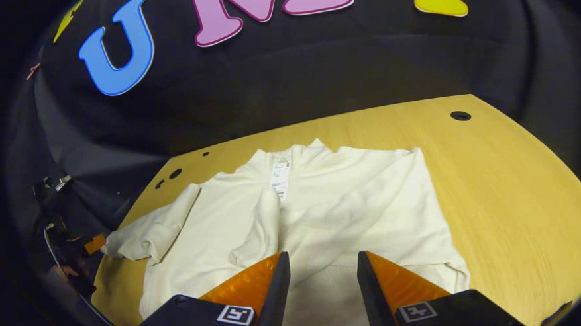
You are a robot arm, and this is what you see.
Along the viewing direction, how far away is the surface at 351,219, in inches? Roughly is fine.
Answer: Roughly 10 inches from the viewpoint.
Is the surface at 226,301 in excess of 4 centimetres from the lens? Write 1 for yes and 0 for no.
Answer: 1
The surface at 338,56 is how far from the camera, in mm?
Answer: Estimated at 434 millimetres.
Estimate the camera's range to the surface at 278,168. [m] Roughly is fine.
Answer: 0.44 metres, roughly.
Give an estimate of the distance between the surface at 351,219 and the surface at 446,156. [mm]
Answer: Straight line: 234 millimetres.
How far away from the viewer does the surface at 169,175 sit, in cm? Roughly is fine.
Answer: The camera is 62 centimetres from the surface at 169,175.
